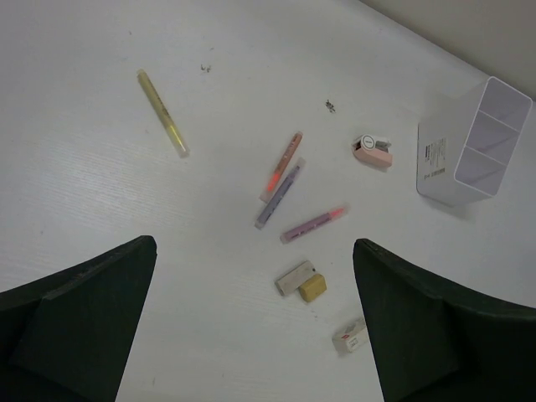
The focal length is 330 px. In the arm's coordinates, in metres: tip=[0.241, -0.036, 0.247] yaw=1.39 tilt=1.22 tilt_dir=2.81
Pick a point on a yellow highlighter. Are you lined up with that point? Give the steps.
Yellow highlighter: at (179, 144)
Where the gripper would land if lowered straight down: (176, 280)
Gap right in the picture ≈ -0.011 m
Gap up in the picture ≈ 0.163 m
Picture right, in the arm's axes = (cos(yaw), sin(yaw)) = (cos(1.39), sin(1.39)) = (0.180, 0.984)
Picture up, in the arm's axes = (-sin(yaw), cos(yaw)) = (-0.984, 0.180)
Move = gap right * picture right + gap up * picture up = -0.011 * (0.180, 0.984) + 0.163 * (-0.984, 0.180) = (-0.162, 0.019) m
New position = tip + move = (0.241, -0.036) + (-0.162, 0.019) = (0.079, -0.017) m
Length of the move = sqrt((-0.162)^2 + 0.019^2) = 0.163 m
Lined up (within 0.02 m)? 0.163 >= 0.02, so no
